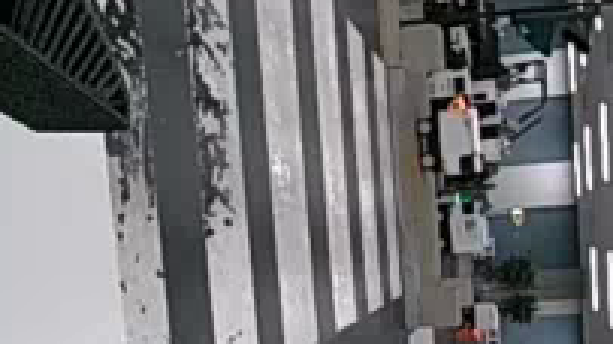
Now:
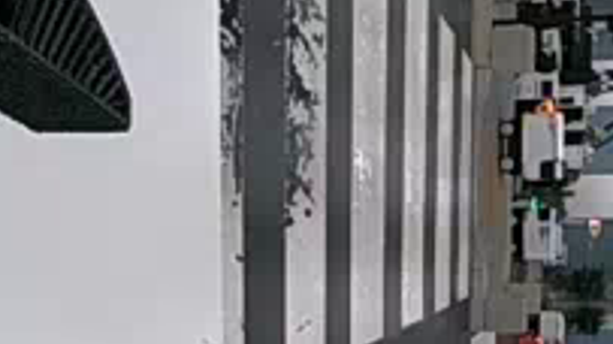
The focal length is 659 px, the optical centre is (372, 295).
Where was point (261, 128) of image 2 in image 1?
[170, 140]
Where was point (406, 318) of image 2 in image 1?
[340, 321]
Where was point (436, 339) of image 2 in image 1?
[373, 339]
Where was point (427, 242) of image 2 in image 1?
[354, 244]
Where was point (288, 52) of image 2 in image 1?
[192, 62]
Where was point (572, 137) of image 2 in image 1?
[487, 131]
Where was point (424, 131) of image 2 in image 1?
[341, 134]
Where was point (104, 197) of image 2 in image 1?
out of view
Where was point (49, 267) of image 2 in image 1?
out of view
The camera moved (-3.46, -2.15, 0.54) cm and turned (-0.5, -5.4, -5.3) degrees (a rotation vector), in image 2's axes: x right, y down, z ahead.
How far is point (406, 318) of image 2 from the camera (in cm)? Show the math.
Match in image 1: (340, 321)
Lens distortion: small
Without the rotation = (340, 321) rotated by (0.5, 5.4, 5.3) degrees = (400, 315)
Parallax in x = 400 - 406 = -6 px, too small to triangulate
Depth by eye ≈ 427.3 cm
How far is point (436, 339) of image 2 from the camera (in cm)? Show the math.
Match in image 1: (373, 339)
Lens distortion: small
Without the rotation = (373, 339) rotated by (0.5, 5.4, 5.3) degrees = (431, 336)
Parallax in x = 431 - 436 = -5 px, too small to triangulate
Depth by eye ≈ 517.9 cm
